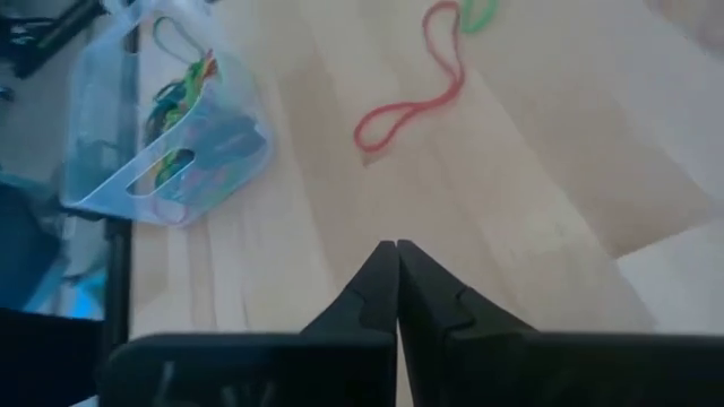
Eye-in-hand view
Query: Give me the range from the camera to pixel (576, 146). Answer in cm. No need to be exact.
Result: about 19 cm
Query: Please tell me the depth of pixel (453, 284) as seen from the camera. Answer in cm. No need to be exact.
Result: about 8 cm
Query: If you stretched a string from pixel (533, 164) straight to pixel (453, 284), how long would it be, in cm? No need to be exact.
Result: about 15 cm
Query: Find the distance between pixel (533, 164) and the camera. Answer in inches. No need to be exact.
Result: about 8 in
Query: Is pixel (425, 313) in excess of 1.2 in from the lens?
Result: yes
